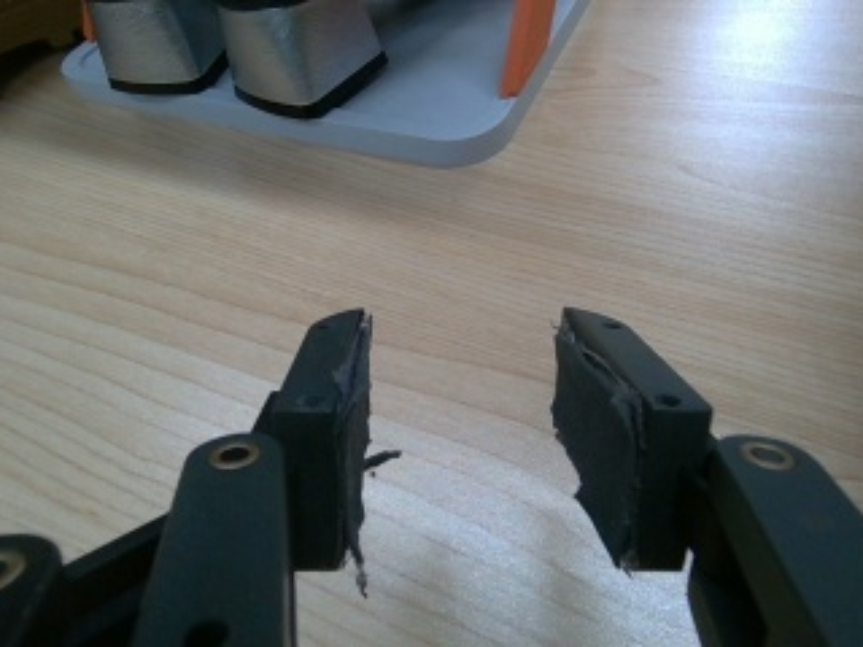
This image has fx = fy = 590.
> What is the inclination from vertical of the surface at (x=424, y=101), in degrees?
89°.
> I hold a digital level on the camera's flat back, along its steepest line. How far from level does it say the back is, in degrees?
36°.
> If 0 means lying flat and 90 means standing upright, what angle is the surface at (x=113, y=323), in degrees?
0°.
